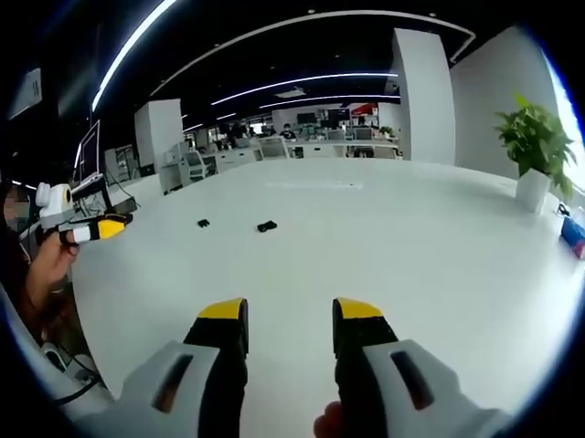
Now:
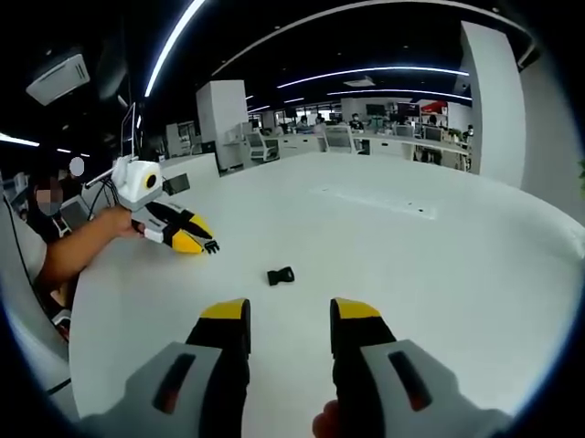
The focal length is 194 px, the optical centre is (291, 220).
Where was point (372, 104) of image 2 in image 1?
[303, 113]
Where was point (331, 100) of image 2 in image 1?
[262, 113]
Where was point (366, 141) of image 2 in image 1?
[300, 148]
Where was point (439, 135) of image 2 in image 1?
[369, 134]
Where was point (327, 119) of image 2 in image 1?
[259, 132]
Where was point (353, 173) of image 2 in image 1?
[294, 171]
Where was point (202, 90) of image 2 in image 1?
[140, 112]
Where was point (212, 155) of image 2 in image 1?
[155, 176]
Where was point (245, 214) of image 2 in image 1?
[220, 206]
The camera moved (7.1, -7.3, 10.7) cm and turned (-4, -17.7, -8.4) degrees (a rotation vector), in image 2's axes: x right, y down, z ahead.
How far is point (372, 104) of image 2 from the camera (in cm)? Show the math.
Match in image 1: (303, 113)
Lens distortion: too large to triangulate
Estimated depth: about 403.8 cm
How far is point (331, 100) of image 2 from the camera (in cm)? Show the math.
Match in image 1: (262, 113)
Lens distortion: too large to triangulate
Estimated depth: about 449.0 cm
